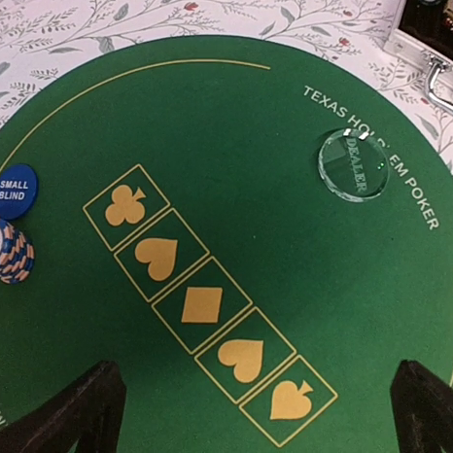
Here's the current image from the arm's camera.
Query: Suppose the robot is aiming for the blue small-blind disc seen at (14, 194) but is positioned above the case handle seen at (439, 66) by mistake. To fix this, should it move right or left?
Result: left
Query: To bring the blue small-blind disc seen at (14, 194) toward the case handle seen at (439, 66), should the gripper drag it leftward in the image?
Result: no
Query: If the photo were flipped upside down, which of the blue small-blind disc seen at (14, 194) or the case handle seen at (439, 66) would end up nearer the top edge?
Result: the blue small-blind disc
